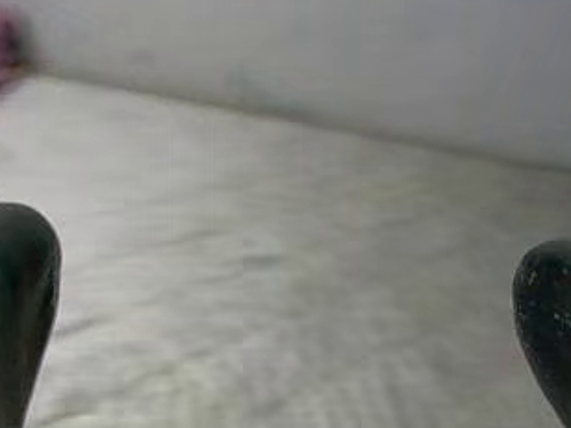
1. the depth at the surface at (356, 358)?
Measured from the camera, the surface at (356, 358) is 77.2 centimetres away.
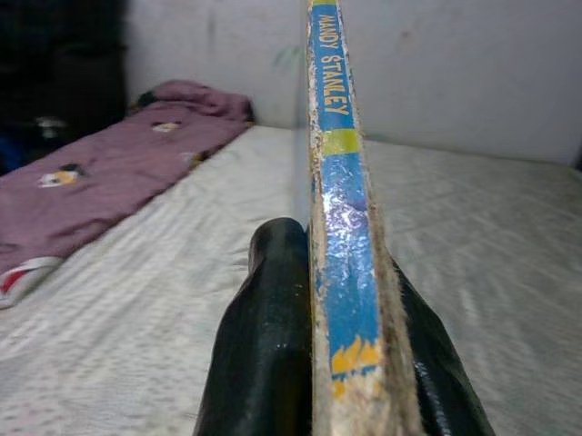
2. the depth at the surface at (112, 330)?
Measured from the camera, the surface at (112, 330) is 53.8 centimetres away.
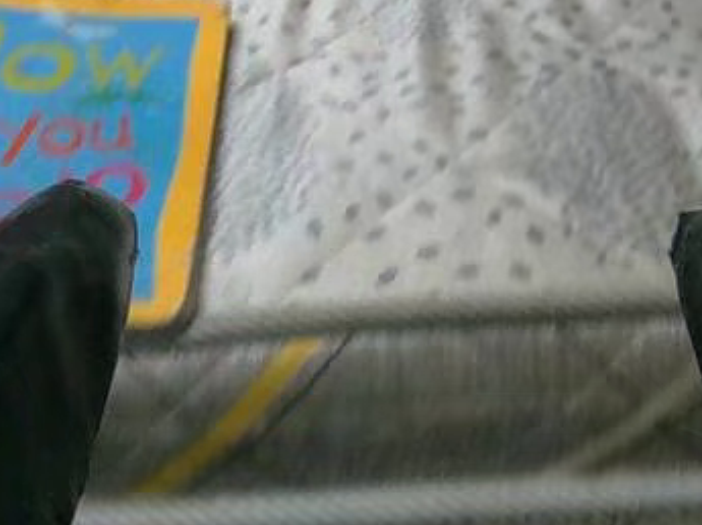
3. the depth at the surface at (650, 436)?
Measured from the camera, the surface at (650, 436) is 28.7 centimetres away.
